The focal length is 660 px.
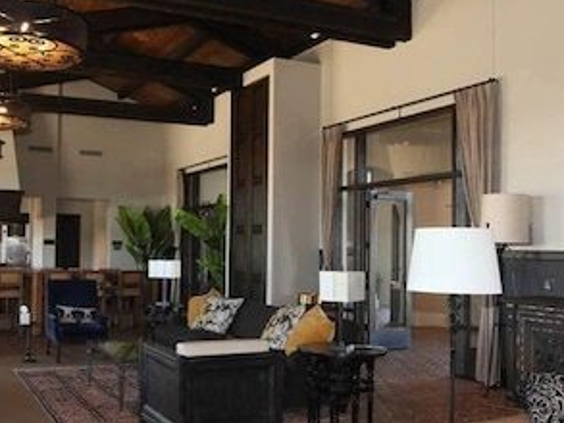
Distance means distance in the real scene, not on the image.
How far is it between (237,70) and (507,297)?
5476 mm

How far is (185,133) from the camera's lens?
1275 centimetres

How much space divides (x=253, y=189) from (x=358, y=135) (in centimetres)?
174

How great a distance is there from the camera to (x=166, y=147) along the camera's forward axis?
13733 mm

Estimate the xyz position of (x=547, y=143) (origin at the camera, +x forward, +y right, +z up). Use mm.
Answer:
(6021, 2245, 584)

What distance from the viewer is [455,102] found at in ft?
22.4

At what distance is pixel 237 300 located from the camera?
22.8 ft

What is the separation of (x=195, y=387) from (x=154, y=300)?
792 centimetres

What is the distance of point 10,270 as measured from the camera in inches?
388

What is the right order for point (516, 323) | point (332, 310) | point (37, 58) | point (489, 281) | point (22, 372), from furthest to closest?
point (332, 310)
point (22, 372)
point (516, 323)
point (37, 58)
point (489, 281)

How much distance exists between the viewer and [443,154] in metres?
7.27

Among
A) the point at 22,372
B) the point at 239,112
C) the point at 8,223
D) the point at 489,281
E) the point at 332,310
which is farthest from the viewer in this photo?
the point at 8,223

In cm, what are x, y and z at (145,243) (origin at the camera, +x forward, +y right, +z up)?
(1202, -257, -60)

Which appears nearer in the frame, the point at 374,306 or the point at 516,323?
the point at 516,323

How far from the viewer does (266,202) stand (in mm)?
8865

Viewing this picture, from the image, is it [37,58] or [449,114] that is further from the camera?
[449,114]

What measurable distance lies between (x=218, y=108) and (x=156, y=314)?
4.24 meters

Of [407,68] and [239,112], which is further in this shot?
[239,112]

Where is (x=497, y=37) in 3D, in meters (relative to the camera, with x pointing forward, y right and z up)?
(6.49, 1.97, 1.62)

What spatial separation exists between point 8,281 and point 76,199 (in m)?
3.76

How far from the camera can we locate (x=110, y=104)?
37.6ft

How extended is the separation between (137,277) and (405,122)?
561cm

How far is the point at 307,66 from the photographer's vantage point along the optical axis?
8.96 metres
